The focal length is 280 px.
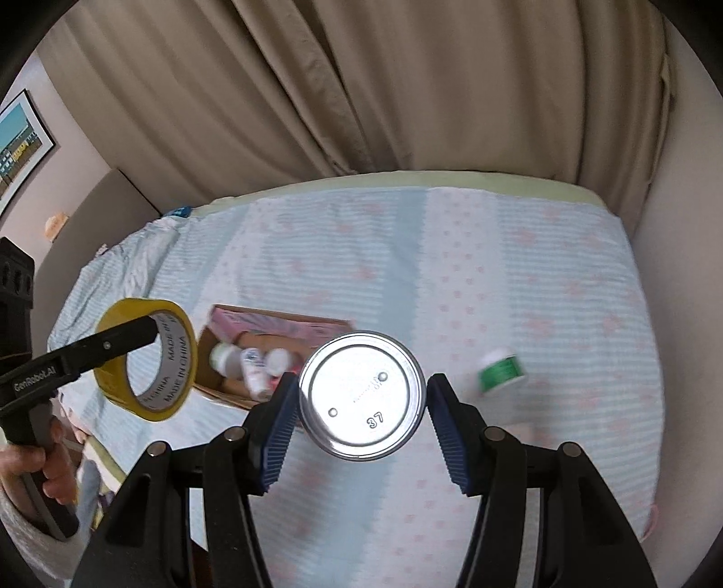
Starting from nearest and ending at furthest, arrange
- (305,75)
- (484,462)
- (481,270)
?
(484,462) → (481,270) → (305,75)

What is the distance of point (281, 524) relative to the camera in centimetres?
34.9

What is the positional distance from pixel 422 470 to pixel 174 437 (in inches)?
21.58

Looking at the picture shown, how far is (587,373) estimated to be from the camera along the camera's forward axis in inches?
13.17

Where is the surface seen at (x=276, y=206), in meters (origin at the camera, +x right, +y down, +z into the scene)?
(-0.258, -0.312, 0.782)

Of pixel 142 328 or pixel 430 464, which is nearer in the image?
pixel 142 328

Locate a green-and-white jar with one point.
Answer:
[499,371]

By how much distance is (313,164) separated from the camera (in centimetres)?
81.2

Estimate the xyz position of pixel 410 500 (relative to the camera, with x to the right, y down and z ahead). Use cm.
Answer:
(7.4, 28.6, 33.5)

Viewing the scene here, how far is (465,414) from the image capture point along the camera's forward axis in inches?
3.16

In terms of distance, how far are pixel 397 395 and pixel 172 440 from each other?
2.167 ft

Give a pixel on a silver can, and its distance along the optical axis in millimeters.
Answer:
(362, 389), 96 millimeters

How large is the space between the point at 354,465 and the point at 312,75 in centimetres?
92.1

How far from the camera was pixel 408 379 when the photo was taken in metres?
0.095

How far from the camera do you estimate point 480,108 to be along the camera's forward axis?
0.484 metres

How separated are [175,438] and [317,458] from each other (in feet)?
1.223

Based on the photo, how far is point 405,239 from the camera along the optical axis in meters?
0.581

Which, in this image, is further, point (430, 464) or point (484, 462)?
point (430, 464)

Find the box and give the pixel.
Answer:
(222,392)

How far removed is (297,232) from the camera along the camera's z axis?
2.278 feet
